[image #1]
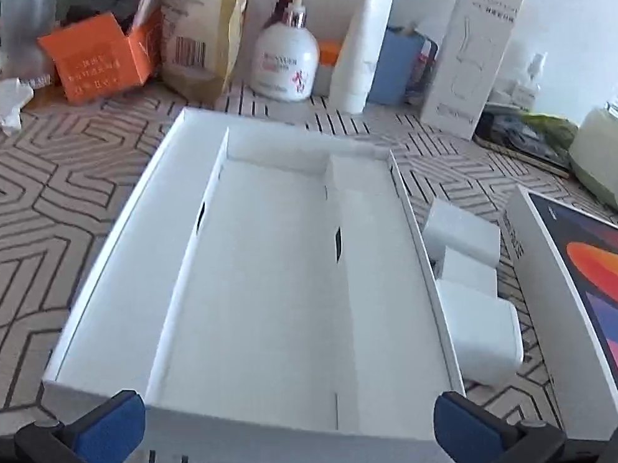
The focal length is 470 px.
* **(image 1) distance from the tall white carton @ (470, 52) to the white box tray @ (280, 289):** 42 centimetres
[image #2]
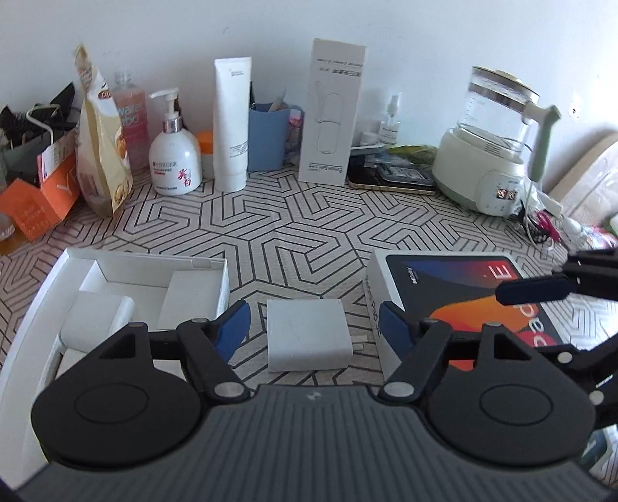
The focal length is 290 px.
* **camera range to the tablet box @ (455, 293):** 22 centimetres
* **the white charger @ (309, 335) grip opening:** 6 centimetres
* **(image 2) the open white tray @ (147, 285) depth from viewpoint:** 23 centimetres
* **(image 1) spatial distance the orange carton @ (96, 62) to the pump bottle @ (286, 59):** 21 centimetres
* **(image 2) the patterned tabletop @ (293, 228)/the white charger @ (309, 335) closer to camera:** the white charger
